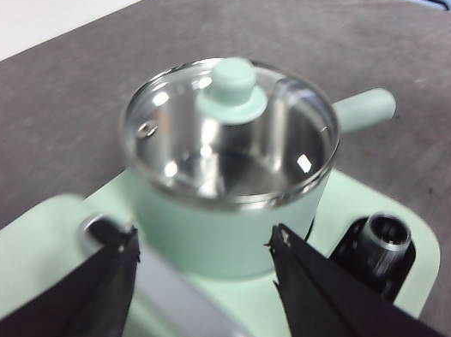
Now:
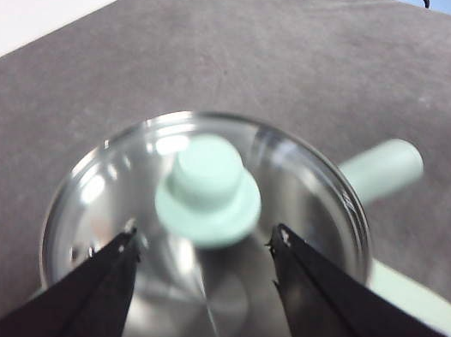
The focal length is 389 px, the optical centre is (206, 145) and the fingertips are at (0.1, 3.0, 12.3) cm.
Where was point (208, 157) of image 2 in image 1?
[233, 68]
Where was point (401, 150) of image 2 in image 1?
[380, 94]
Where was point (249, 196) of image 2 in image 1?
[259, 99]
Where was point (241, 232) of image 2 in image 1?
[252, 119]
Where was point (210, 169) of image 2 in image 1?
[234, 73]
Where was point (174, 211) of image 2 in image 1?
[209, 106]
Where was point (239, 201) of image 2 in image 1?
[252, 101]
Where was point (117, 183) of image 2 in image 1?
[175, 102]
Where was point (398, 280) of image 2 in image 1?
[372, 194]
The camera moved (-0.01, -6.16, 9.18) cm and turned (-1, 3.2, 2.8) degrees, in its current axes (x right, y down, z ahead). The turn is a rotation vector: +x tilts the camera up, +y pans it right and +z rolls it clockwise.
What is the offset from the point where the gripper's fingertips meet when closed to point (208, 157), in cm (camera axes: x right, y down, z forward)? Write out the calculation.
Same point in image 1: (233, 68)
Lens distortion: small
With the camera's turn undone = (233, 68) rotated by (1, -3.2, -2.8) degrees = (207, 60)
Shift in y = 60 − 157 = -97 px
Pixels from centre = 60 − 145 = -85 px
Depth = (focal length × move down − pixels from centre × move ahead) / shift = (389 × (-6.16) − (-85) × 9.18) / (-97) = (-2396.24 − (-780.3)) / (-97) = -1615.94 / (-97) = 16.7 cm
Right of the camera = (x − centre x) × depth / focal length = (208 − 206) × 16.7 / 389 = 0.1 cm
Down from the camera = (y − centre y) × depth / focal length = (157 − 145) × 16.7 / 389 = 0.5 cm
Offset = (right, down, depth) − fingertips = (0.1, 0.5, 16.7) − (0.1, 3.0, 12.3) = (0.0, -2.5, 4.4) cm
Between the fingers? no
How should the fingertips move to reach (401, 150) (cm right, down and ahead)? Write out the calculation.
Same point in image 1: (380, 94)
Lens distortion: small
With the camera's turn undone = (380, 94) rotated by (1, -3.2, -2.8) degrees = (352, 81)
Shift in y = 81 − 150 = -69 px
Pixels from centre = 81 − 145 = -64 px
Depth = (focal length × move down − pixels from centre × move ahead) / shift = (389 × (-6.16) − (-64) × 9.18) / (-69) = (-2396.24 − (-587.52)) / (-69) = -1808.72 / (-69) = 26.2 cm
Right of the camera = (x − centre x) × depth / focal length = (401 − 206) × 26.2 / 389 = 13.1 cm
Down from the camera = (y − centre y) × depth / focal length = (150 − 145) × 26.2 / 389 = 0.3 cm
Offset = (right, down, depth) − fingertips = (13.1, 0.3, 26.2) − (0.1, 3.0, 12.3) = (13.0, -2.7, 13.9) cm
Between the fingers? no
